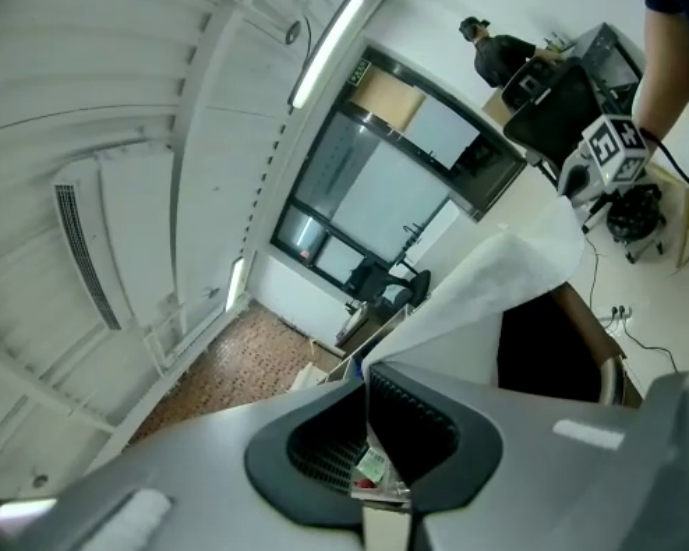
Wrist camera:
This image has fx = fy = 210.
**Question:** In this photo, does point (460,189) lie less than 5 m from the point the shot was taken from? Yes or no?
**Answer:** Yes.

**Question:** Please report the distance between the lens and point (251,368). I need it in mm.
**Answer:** Approximately 3580 mm.

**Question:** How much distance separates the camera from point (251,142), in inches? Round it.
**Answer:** Approximately 82 in.

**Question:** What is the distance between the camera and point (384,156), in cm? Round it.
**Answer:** Approximately 263 cm.

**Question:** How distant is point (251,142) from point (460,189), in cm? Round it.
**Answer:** Approximately 274 cm.

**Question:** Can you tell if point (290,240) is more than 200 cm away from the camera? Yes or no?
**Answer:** Yes.

